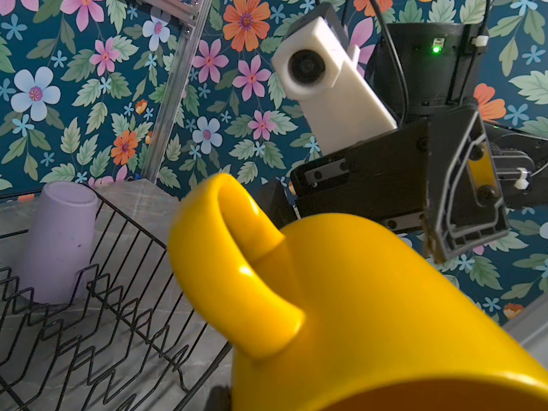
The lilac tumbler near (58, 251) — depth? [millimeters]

393

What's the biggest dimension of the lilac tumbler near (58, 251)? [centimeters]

14.3

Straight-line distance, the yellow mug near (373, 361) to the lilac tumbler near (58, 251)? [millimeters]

411

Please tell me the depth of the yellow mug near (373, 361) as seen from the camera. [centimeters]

6.1

